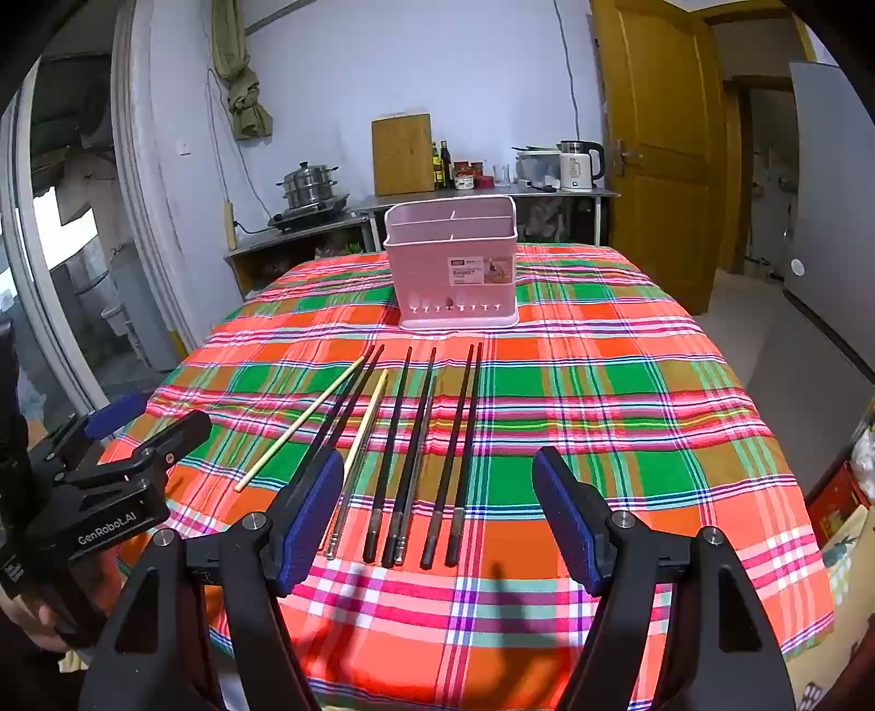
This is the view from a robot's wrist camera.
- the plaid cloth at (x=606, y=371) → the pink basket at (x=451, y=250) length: 20.1 centimeters
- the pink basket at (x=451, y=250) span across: 13.8 centimeters
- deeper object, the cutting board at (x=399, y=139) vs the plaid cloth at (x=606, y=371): The cutting board
